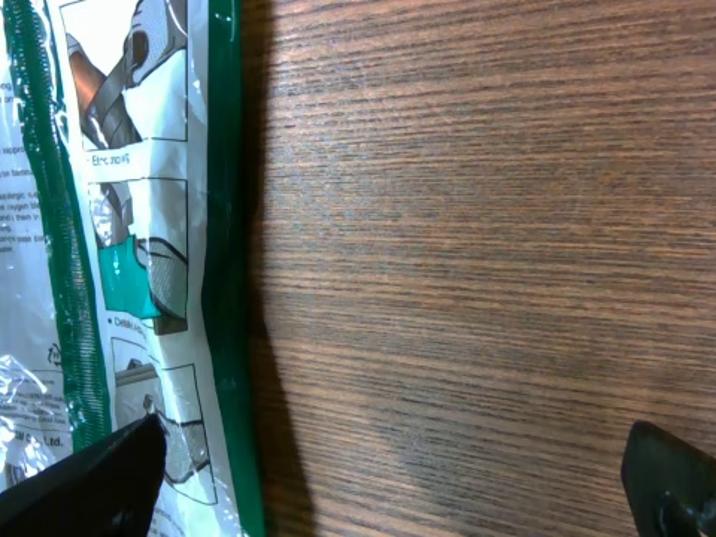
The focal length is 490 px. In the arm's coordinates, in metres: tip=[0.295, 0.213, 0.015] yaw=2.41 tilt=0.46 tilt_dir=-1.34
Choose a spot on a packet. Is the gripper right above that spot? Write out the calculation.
Packet: pixel (81, 121)
Going straight down, the gripper lands at: (434, 391)
Gap right in the image ≈ -0.102 m
Gap up in the image ≈ 0.067 m
Image right, in the arm's axes = (cos(yaw), sin(yaw)) = (cos(2.41), sin(2.41)) = (-0.744, 0.668)
Image up, in the arm's axes = (-sin(yaw), cos(yaw)) = (-0.668, -0.744)
Move = gap right × image right + gap up × image up = -0.102 × (-0.744, 0.668) + 0.067 × (-0.668, -0.744) = (0.031, -0.118) m
Goal = tip + move = (0.295, 0.213) + (0.031, -0.118) = (0.326, 0.095) m
Distance to move = √(0.031² + (-0.118)²) = 0.122 m
Lined up (within 0.02 m)? 0.122 ≥ 0.02, so no
